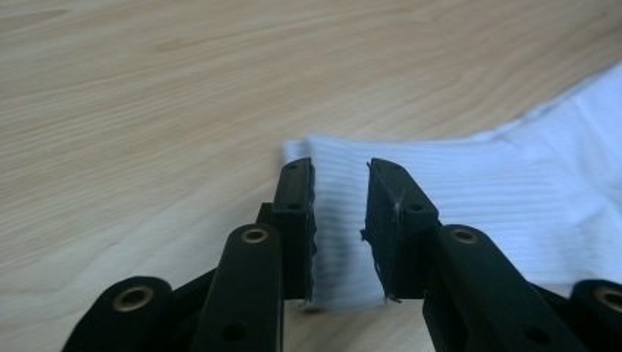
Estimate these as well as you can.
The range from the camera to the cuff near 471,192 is 15.0 centimetres.
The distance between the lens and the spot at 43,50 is 18.0 centimetres.
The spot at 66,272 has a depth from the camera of 12.4 centimetres.
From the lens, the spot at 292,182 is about 9.2 centimetres away.
